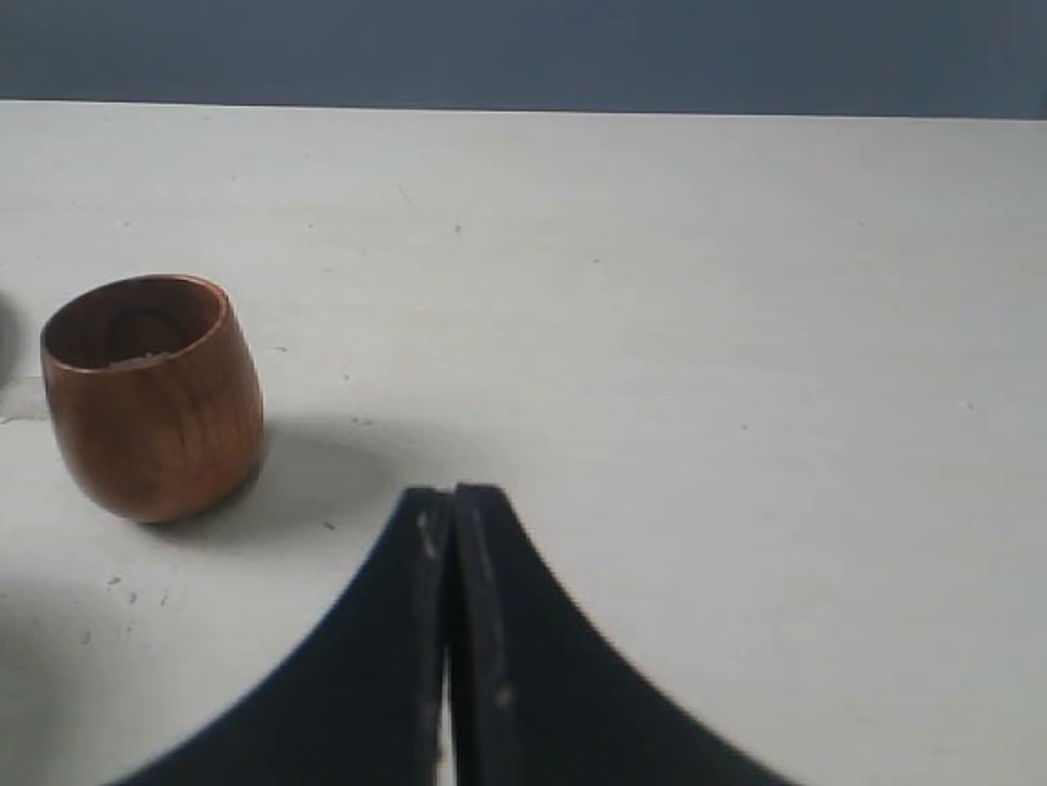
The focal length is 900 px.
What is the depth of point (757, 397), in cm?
40.4
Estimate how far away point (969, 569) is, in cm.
32.4
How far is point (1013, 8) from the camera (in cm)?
80.6
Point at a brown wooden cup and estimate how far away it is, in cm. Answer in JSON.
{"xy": [152, 384], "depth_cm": 30.5}
